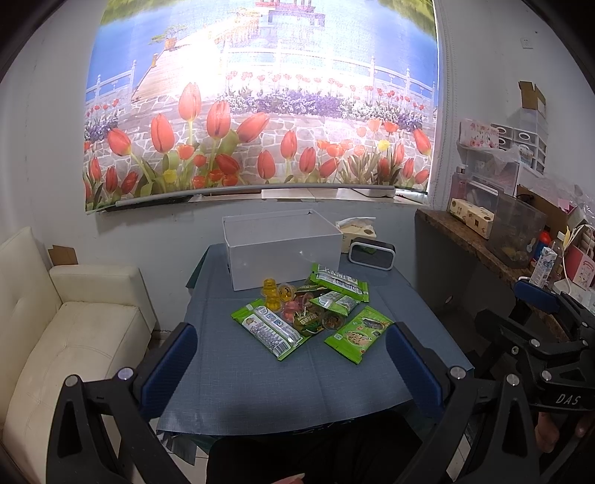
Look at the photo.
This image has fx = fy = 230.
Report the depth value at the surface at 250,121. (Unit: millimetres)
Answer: It's 627 millimetres away.
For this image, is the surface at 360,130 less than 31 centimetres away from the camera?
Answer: No.
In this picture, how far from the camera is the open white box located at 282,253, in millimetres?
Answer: Estimated at 528 millimetres.
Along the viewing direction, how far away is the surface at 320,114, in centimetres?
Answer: Maybe 65.5 centimetres.
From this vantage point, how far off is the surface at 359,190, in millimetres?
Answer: 937 millimetres.
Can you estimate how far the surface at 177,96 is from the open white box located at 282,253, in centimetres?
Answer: ~59.8 centimetres
